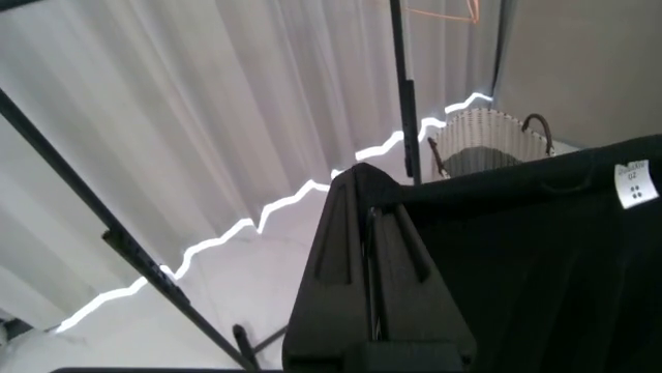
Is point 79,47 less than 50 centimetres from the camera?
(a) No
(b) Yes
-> (a) No
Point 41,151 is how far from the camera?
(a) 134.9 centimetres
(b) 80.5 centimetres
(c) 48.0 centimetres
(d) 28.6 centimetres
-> (c) 48.0 centimetres
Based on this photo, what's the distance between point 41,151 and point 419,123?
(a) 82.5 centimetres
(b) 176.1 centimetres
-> (b) 176.1 centimetres
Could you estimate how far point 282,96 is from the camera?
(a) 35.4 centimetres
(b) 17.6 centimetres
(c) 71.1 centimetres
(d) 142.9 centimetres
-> (d) 142.9 centimetres
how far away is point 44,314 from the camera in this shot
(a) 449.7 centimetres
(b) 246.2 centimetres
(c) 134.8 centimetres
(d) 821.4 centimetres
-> (c) 134.8 centimetres
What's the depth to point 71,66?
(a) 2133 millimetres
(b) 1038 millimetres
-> (b) 1038 millimetres
